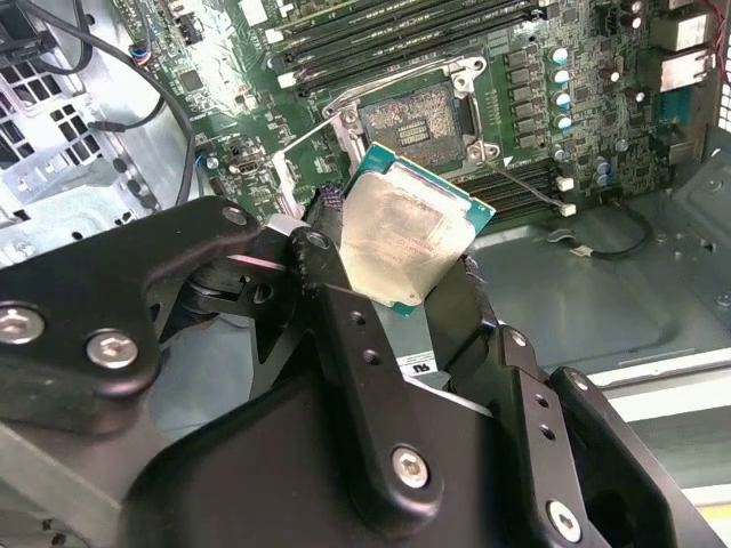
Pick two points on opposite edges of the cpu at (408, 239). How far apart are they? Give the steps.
Real size ≈ 4.3 cm
Endpoints: (341, 202), (453, 264)
Apparent size = √((453 - 341)² + (264 - 202)²) = 128 px
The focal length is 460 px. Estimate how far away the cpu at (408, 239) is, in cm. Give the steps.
Depth = focal length · real size / apparent size = 460 · 4.3 / 128 = 15.5 cm
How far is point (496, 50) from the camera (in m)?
0.263
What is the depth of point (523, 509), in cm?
6.7
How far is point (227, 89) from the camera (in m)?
0.279
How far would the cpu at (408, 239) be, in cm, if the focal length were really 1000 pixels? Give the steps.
Depth = focal length · real size / apparent size = 1000 · 4.3 / 128 = 33.6 cm
